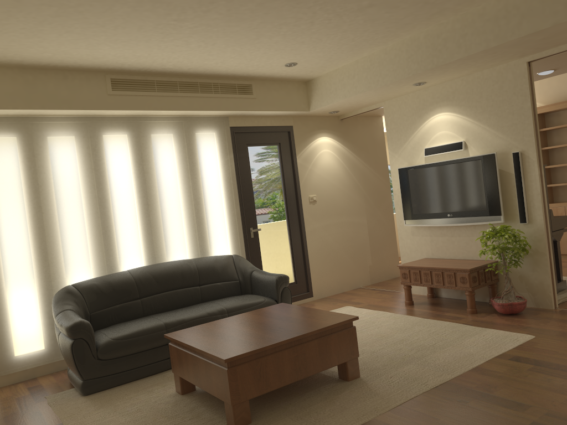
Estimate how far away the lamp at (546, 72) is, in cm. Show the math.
Edges: (537, 74), (554, 70)
Physical size ≈ 21.7 cm
Size in pixels = √((554 - 537)² + (74 - 70)²) = 17 px
Focal length ≈ 490 px
Distance = focal length × physical size / size in pixels = 490 × 21.7 / 17 = 625.5 cm
